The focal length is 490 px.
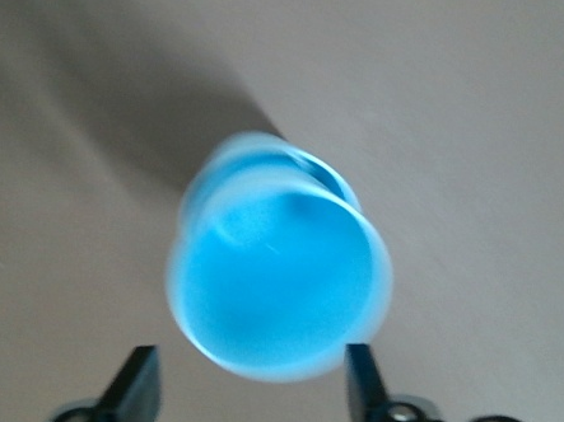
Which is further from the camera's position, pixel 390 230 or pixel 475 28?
pixel 390 230

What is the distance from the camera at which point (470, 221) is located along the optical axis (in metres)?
0.314

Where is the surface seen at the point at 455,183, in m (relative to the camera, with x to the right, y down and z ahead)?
(0.107, -0.017, 0.304)

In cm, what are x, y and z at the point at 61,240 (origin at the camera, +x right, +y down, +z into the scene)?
(-12.8, 1.7, 28.7)

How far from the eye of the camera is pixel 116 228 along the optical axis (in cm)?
28.8

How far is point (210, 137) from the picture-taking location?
275 mm

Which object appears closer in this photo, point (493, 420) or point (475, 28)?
point (493, 420)

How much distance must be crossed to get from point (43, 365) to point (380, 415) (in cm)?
26.9

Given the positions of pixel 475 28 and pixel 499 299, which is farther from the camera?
pixel 499 299

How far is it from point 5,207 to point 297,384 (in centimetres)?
21.5

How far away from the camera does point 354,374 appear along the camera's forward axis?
0.137 meters

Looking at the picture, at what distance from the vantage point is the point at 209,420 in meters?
0.345

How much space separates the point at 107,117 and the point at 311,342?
0.522 ft

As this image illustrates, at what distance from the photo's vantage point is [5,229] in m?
0.280

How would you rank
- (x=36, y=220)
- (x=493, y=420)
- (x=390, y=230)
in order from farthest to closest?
(x=390, y=230) > (x=36, y=220) > (x=493, y=420)

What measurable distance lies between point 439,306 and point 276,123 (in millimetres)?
168

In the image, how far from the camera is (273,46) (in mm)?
261

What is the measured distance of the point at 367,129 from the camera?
0.284 meters

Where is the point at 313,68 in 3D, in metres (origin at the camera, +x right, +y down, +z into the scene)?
(0.018, -0.079, 0.268)

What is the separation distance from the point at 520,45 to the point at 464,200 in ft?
0.320

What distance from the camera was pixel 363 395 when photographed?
12.5 centimetres

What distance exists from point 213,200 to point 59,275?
129mm

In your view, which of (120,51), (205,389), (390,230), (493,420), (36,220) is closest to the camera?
(493,420)
